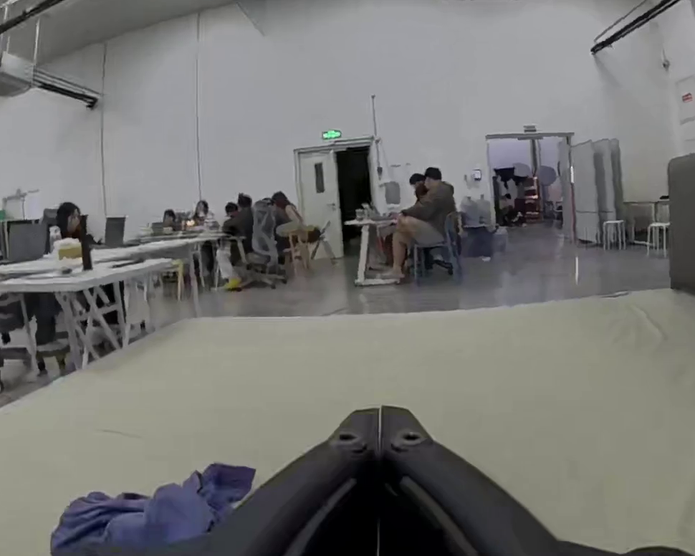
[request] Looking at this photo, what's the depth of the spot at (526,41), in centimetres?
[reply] 632.6 centimetres.
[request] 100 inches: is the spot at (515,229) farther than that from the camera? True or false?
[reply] True.
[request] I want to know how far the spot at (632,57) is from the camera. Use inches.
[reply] 238.2 inches.
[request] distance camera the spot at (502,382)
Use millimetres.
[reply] 814 millimetres.
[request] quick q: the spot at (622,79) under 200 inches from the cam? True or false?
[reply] False.
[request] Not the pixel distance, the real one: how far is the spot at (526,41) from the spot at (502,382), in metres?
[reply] 7.845 metres.
